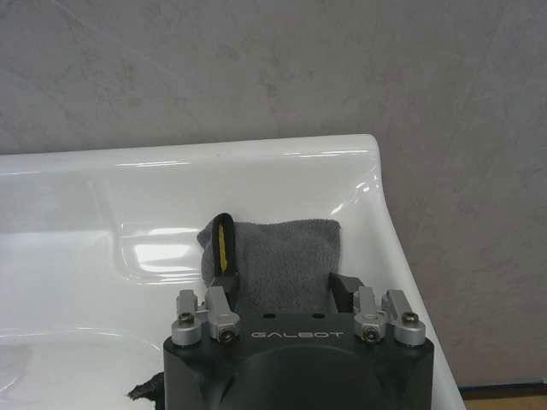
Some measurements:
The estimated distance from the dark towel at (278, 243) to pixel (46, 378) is 186 mm.
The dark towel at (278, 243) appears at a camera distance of 232 mm.
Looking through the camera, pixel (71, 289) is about 252 mm away.
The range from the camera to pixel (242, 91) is 235 mm.
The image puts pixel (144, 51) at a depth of 211 mm.
